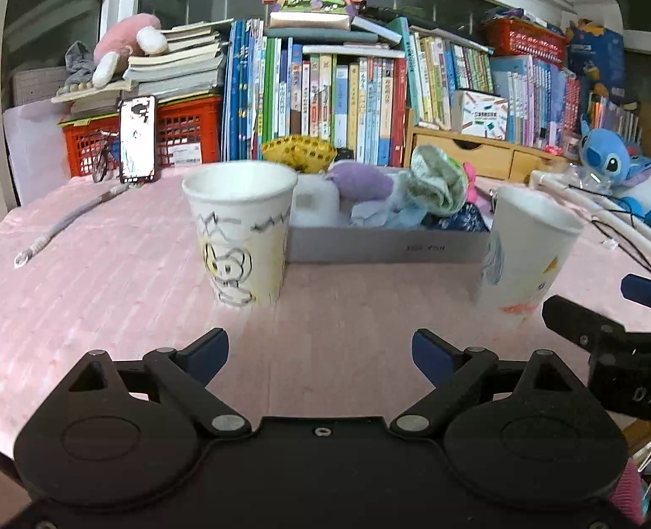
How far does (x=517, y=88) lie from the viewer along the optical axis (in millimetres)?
514

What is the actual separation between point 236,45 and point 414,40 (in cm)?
36.4

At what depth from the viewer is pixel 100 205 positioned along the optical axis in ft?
1.252

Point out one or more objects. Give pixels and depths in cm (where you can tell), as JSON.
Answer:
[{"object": "green checked cloth", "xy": [436, 186], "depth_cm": 29.6}, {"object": "phone", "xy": [137, 139], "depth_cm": 45.3}, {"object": "red crate", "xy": [189, 133], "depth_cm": 51.2}, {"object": "shallow grey box", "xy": [388, 247], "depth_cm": 26.4}, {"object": "cord", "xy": [60, 224]}]

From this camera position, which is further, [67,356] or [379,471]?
[67,356]

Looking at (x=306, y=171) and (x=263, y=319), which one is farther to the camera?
(x=306, y=171)

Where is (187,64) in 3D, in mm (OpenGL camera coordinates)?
(-247, 356, -438)

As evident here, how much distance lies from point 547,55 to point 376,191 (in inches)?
26.48

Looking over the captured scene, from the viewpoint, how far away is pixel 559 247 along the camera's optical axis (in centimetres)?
16.2

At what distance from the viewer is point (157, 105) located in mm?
445

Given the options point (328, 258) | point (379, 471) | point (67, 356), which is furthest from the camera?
point (328, 258)

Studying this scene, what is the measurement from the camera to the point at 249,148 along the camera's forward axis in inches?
22.12

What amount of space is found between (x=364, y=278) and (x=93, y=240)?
30.2cm

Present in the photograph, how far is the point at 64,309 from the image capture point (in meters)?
0.189

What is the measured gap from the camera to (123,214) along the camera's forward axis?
352mm

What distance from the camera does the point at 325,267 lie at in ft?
0.871

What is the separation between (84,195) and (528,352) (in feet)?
2.110

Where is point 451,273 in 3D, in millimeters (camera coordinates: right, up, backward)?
(112, -8, -263)
